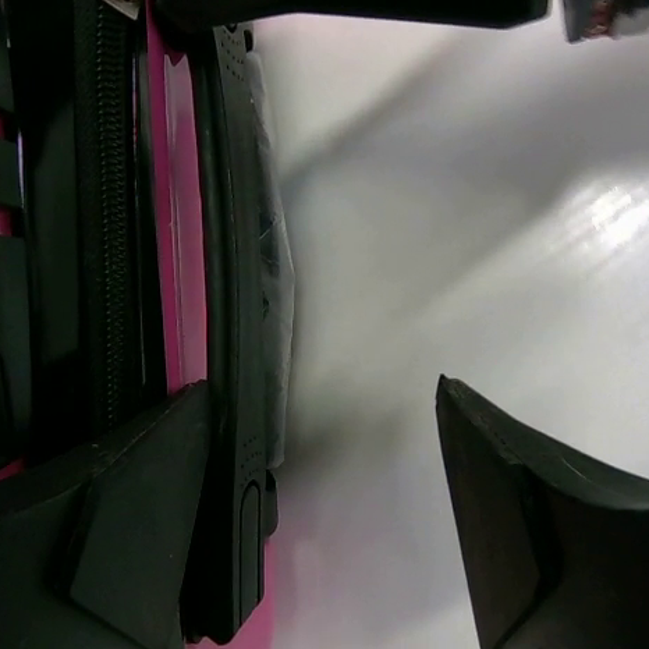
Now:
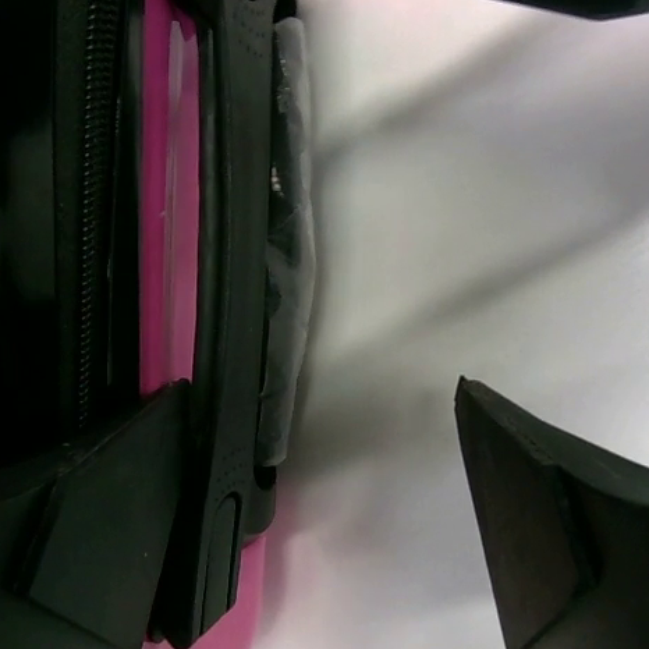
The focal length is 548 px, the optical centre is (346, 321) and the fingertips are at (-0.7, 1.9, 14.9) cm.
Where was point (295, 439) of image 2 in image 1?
[289, 446]
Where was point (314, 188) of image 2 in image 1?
[284, 207]
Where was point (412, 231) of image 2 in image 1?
[370, 242]
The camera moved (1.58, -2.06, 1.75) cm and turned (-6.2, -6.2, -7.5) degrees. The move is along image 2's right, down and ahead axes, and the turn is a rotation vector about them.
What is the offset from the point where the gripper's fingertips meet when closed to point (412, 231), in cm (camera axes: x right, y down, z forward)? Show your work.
Match in image 1: (370, 242)
Lens distortion: small
Without the rotation = (370, 242) rotated by (6.2, 6.2, 7.5) degrees = (445, 187)
Parallax in y = 187 - 231 = -44 px
Pixels from centre = 187 - 321 = -134 px
Depth = (focal length * move down - pixels from centre * move ahead) / parallax = (548 * (-2.06) - (-134) * 1.75) / (-44) = (-1128.88 - (-234.5)) / (-44) = -894.38 / (-44) = 20.3 cm
Right of the camera = (x - centre x) * depth / focal length = (412 - 346) * 20.3 / 548 = 2.4 cm
Down from the camera = (y - centre y) * depth / focal length = (231 - 321) * 20.3 / 548 = -3.3 cm
From the fingertips = (right, down, depth) - fingertips = (2.4, -3.3, 20.3) - (-0.7, 1.9, 14.9) = (3.1, -5.2, 5.4) cm
Is that point where the fingertips would close? no
